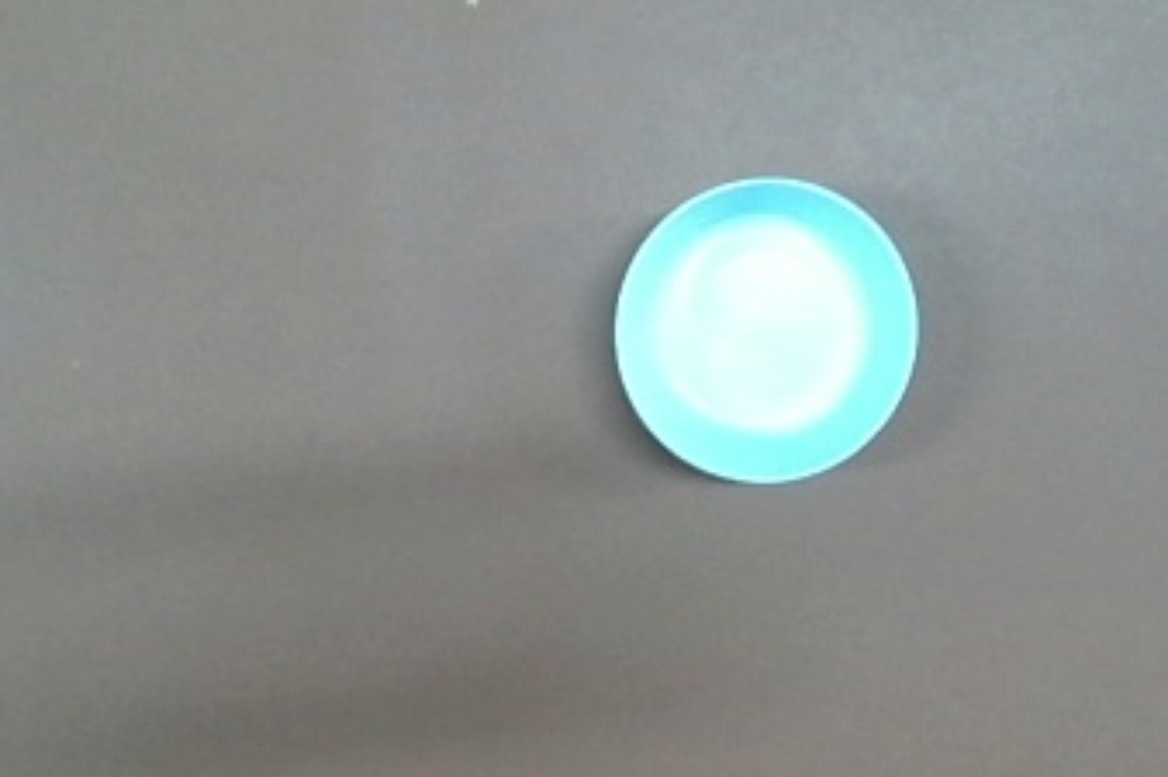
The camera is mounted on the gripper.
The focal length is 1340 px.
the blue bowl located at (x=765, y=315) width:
4.9 inches
